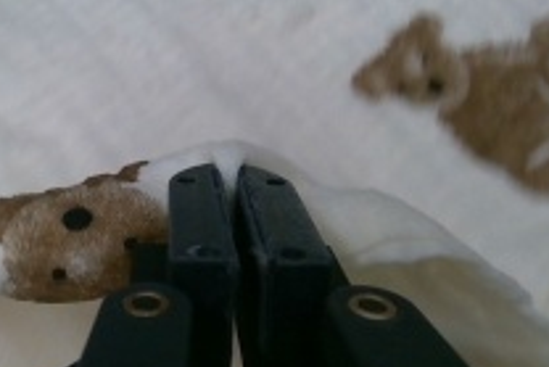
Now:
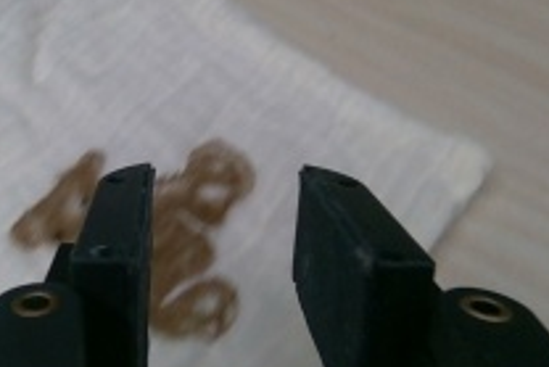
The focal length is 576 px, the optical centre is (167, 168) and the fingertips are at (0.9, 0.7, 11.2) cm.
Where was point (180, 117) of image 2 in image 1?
out of view
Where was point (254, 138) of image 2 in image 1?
out of view
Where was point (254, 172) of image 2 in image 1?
out of view
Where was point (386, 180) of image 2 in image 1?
out of view
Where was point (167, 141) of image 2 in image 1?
[507, 9]
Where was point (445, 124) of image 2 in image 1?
out of view
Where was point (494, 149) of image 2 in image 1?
out of view
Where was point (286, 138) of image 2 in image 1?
out of view
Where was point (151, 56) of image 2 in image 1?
out of view
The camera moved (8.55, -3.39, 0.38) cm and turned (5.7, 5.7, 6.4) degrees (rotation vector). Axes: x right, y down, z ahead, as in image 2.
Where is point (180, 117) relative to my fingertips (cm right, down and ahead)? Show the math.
Same point in image 1: out of view, so can't triangulate
Depth by eye ~ 20.1 cm
Right of the camera = (x - centre x) * depth / focal length = (180 - 167) * 20.1 / 576 = 0.5 cm
Down from the camera = (y - centre y) * depth / focal length = (117 - 168) * 20.1 / 576 = -1.8 cm
Offset = (right, down, depth) - fingertips = (0.5, -1.8, 20.1) - (0.9, 0.7, 11.2) = (-0.4, -2.5, 8.9) cm
Would closing now pinch that exact spot? no
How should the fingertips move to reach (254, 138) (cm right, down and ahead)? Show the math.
Same point in image 1: out of view, so can't triangulate
Depth by eye ~ 19.4 cm
Right of the camera = (x - centre x) * depth / focal length = (254 - 167) * 19.4 / 576 = 2.9 cm
Down from the camera = (y - centre y) * depth / focal length = (138 - 168) * 19.4 / 576 = -1.0 cm
Offset = (right, down, depth) - fingertips = (2.9, -1.0, 19.4) - (0.9, 0.7, 11.2) = (2.0, -1.7, 8.2) cm
Would closing now pinch that exact spot? no
